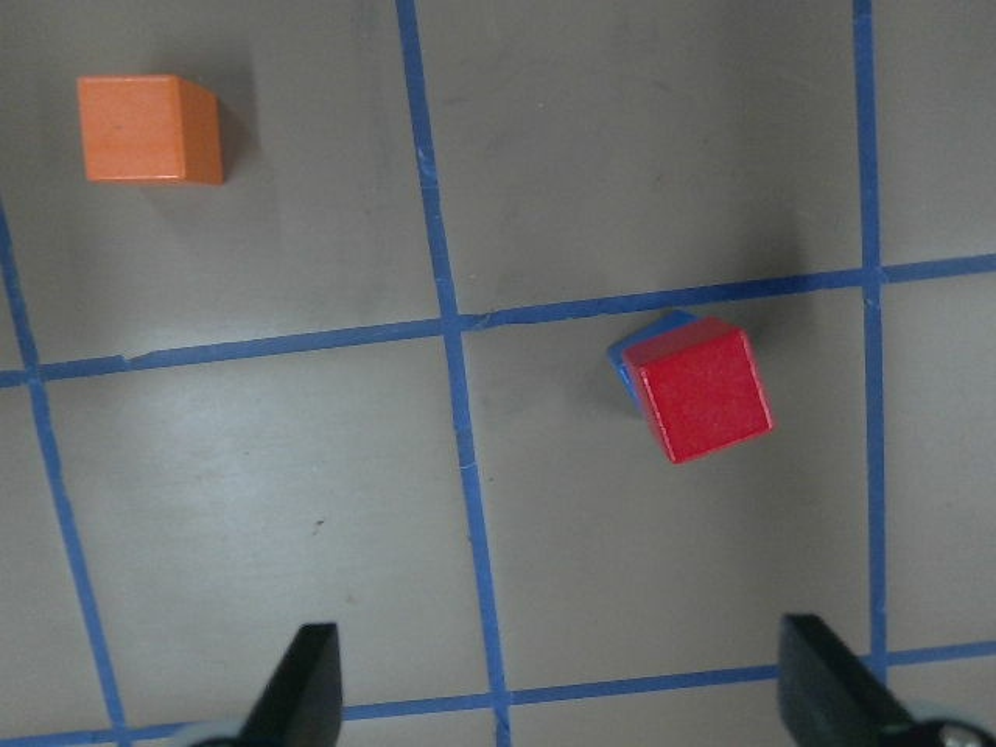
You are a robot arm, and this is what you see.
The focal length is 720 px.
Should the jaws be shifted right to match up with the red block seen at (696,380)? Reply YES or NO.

YES

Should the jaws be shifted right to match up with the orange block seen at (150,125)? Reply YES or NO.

NO

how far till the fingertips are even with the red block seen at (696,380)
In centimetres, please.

Measured along the approach axis, the fingertips are short of the red block seen at (696,380) by 16.0 cm.

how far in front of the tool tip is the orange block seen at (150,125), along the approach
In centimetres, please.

Ignoring sideways offset, the orange block seen at (150,125) is ahead of the fingertips along the tool axis by 20.3 cm.

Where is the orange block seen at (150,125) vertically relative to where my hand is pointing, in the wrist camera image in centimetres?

The TCP, moving up or down in the tool frame to center on the orange block seen at (150,125), needs to go 15.5 cm up.

